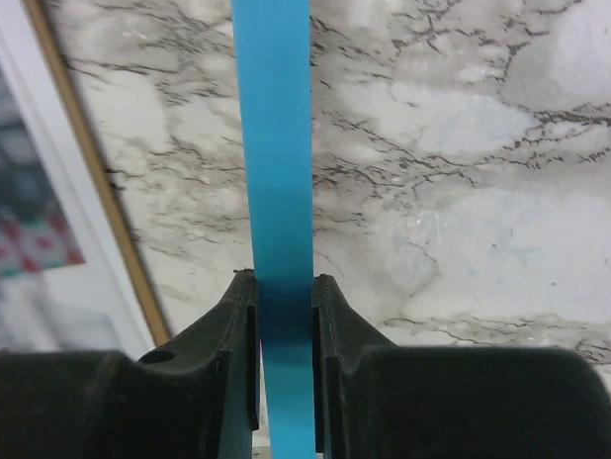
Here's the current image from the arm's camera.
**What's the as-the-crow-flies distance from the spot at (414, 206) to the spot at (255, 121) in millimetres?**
The distance is about 83 millimeters.

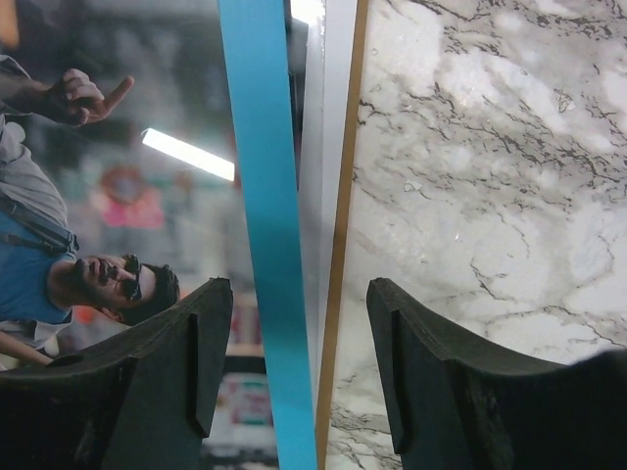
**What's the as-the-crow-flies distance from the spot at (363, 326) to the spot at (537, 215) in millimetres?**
The distance is about 97 millimeters.

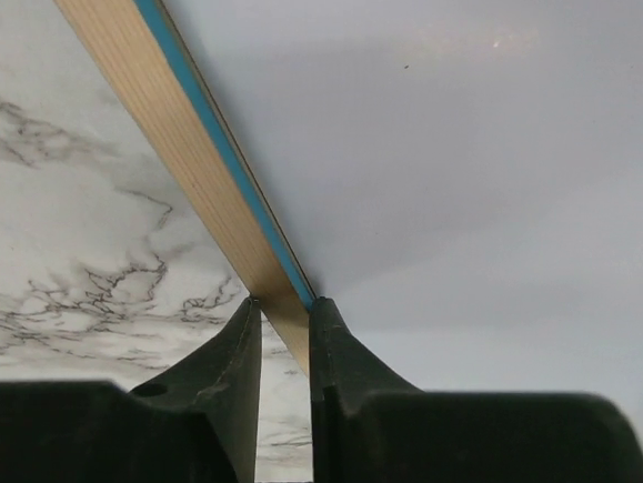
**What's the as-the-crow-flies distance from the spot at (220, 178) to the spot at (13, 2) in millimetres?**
The distance is about 61 millimeters.

